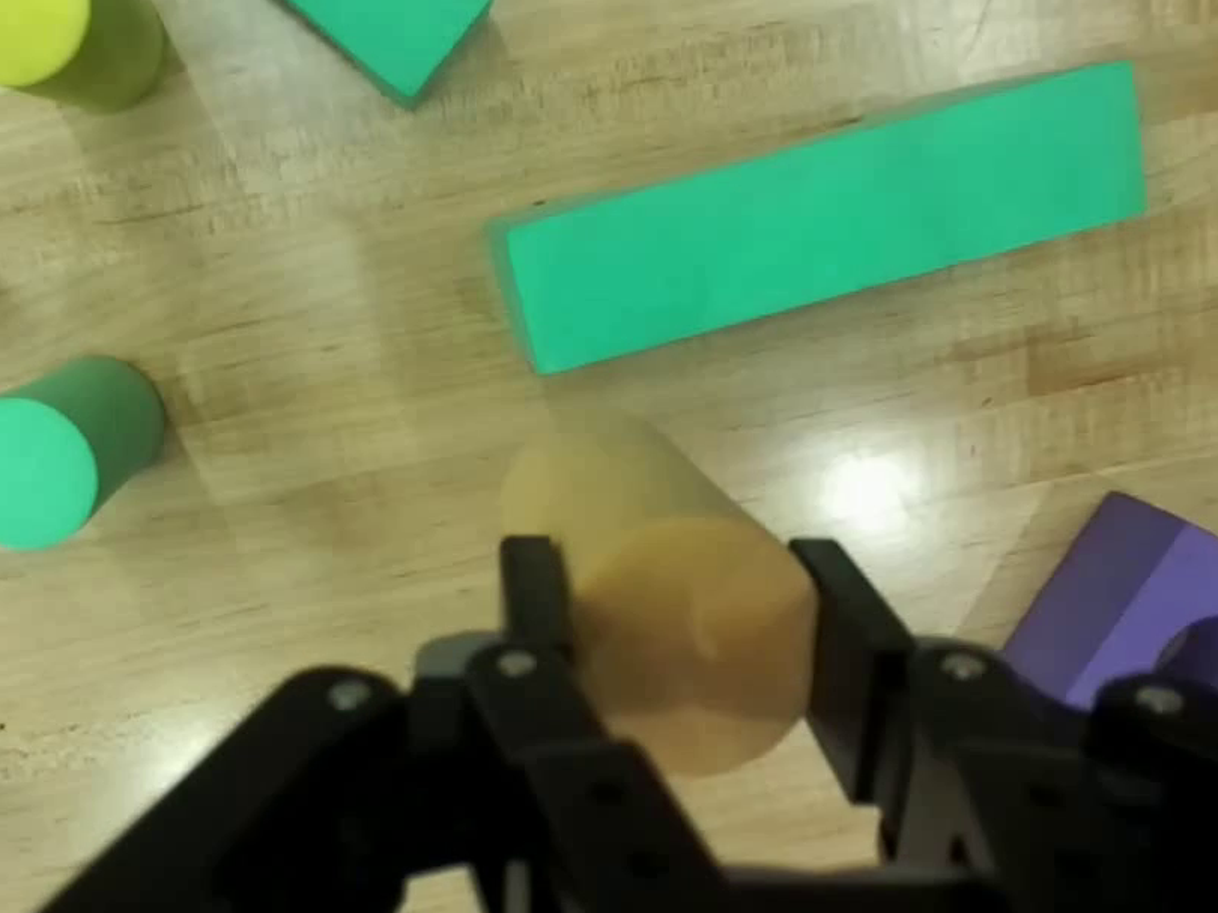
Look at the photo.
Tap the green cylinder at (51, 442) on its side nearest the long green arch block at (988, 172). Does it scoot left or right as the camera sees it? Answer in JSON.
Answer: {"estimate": "left"}
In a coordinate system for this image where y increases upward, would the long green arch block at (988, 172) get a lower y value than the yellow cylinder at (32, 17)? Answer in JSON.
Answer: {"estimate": "yes"}
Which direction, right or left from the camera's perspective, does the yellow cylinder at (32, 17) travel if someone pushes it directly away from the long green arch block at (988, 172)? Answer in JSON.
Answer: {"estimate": "left"}
